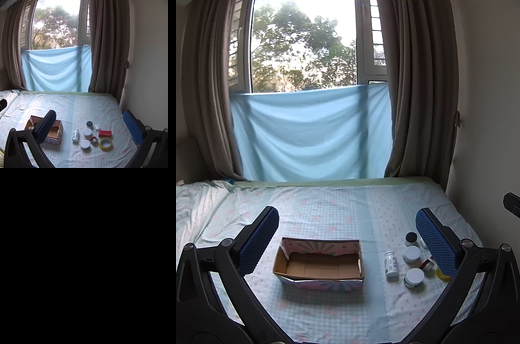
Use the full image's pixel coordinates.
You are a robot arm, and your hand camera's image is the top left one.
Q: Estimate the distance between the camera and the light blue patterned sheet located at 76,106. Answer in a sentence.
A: The z-distance from the camera to the light blue patterned sheet located at 76,106 is 76.2 centimeters.
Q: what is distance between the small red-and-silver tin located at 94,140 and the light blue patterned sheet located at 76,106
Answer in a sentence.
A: The small red-and-silver tin located at 94,140 and the light blue patterned sheet located at 76,106 are 39.5 centimeters apart.
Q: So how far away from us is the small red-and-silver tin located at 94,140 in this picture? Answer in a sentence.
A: The camera sees the small red-and-silver tin located at 94,140 at a depth of 42.1 centimeters.
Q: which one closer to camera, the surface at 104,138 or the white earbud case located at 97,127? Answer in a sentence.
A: The surface at 104,138 and the white earbud case located at 97,127 differ in depth, and the closer of them is the surface at 104,138.
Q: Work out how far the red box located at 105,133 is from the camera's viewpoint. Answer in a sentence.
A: The red box located at 105,133 lies at roughly 46.3 centimeters from the camera.
